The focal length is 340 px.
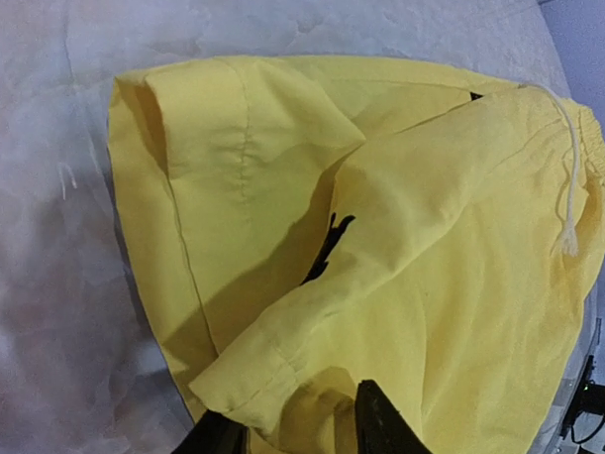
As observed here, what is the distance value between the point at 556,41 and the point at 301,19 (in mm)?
647

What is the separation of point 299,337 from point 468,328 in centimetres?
13.0

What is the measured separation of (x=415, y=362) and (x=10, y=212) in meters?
0.160

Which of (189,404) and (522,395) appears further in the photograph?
(522,395)

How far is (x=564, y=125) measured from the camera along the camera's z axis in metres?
0.250

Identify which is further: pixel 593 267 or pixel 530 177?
pixel 593 267

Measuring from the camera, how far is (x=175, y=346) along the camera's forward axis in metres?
0.102

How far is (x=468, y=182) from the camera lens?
11.8cm

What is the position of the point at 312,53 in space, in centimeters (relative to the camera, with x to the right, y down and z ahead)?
(0.5, -7.8, 13.8)

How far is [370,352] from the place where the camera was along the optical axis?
0.114 m

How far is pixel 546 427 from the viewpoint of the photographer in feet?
1.139

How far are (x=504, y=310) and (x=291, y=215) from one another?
6.28 inches

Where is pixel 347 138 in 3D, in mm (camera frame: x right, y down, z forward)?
(16, -32, 120)

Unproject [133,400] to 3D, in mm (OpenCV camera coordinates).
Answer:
(-58, 60, 96)

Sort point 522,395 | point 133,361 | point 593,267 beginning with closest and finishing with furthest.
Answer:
point 133,361 → point 522,395 → point 593,267

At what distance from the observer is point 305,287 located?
8.6 cm

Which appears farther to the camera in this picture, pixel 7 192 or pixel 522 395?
pixel 522 395

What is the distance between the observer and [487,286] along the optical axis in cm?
17.8

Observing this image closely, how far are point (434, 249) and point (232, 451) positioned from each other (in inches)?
4.98

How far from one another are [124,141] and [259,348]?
0.075 meters

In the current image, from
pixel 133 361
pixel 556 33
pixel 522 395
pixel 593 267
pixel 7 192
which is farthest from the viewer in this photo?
pixel 556 33

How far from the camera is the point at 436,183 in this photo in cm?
11.0

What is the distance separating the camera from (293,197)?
121 millimetres
